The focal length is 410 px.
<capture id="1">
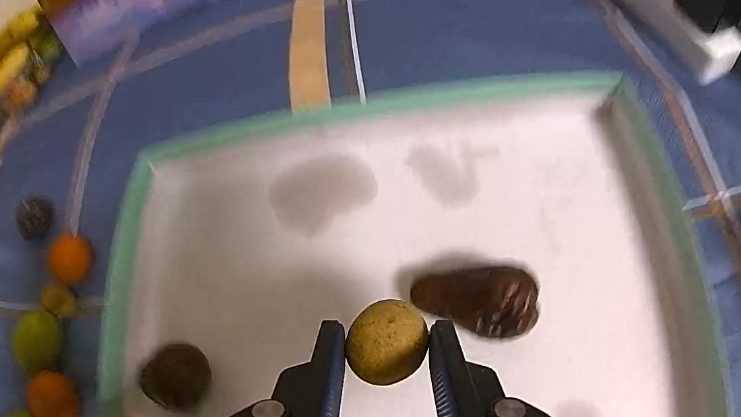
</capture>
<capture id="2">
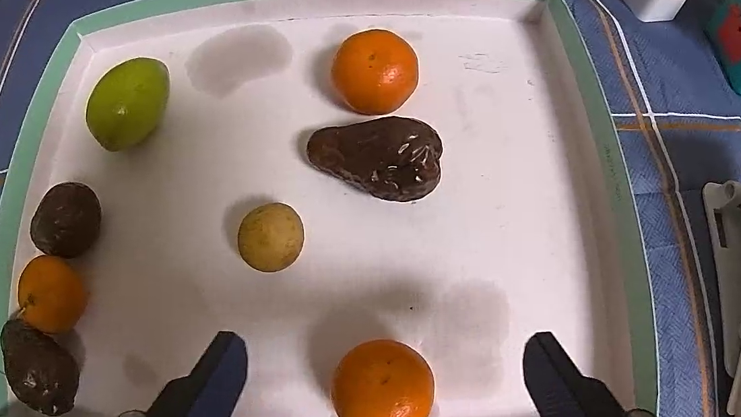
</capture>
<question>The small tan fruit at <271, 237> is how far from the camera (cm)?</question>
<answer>14.8 cm</answer>
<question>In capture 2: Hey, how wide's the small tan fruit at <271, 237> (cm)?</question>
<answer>2.6 cm</answer>
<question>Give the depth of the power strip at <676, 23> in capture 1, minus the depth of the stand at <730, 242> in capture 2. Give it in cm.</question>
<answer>3.7 cm</answer>
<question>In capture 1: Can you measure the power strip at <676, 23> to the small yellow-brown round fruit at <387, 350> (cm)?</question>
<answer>28.9 cm</answer>
